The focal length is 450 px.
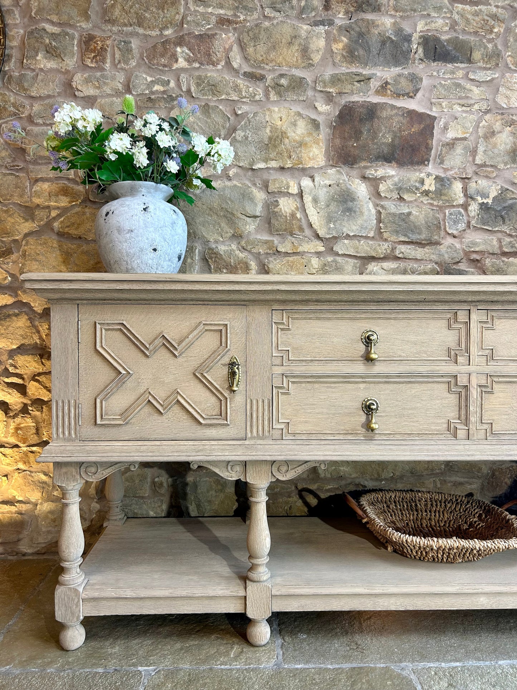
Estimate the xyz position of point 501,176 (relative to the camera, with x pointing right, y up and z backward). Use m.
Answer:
(1.12, 0.77, -2.05)

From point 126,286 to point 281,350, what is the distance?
535mm

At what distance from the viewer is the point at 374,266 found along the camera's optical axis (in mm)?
2047

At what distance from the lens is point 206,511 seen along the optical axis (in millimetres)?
2074

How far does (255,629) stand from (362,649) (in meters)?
0.36

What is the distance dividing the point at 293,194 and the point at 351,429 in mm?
1103

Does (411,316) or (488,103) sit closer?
(411,316)

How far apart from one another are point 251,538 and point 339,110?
5.96 ft

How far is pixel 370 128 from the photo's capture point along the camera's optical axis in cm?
201

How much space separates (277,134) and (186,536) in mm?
1767

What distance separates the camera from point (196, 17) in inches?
77.7

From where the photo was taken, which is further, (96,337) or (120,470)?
(120,470)

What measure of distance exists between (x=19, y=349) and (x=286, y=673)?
1673 millimetres

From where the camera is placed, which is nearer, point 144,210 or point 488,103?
point 144,210

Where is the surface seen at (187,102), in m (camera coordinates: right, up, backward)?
(-0.32, 1.07, -1.98)

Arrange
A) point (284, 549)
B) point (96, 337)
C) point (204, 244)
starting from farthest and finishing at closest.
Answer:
point (204, 244) → point (284, 549) → point (96, 337)

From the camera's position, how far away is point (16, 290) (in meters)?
2.03

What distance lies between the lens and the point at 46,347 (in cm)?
203

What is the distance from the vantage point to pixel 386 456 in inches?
58.4

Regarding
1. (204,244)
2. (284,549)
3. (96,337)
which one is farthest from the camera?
(204,244)

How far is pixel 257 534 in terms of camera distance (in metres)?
1.49

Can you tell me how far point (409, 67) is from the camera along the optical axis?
79.2 inches

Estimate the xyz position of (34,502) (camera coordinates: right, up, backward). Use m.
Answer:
(-1.03, -0.72, -2.05)
